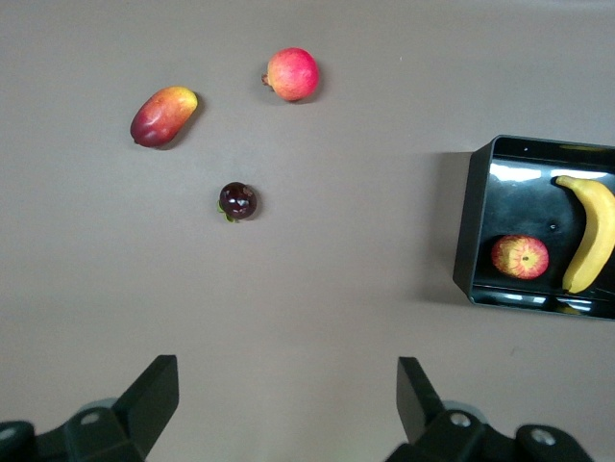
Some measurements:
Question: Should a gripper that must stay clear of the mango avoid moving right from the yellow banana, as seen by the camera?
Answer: no

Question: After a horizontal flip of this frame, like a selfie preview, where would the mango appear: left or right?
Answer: right

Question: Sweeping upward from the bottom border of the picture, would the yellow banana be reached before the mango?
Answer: yes

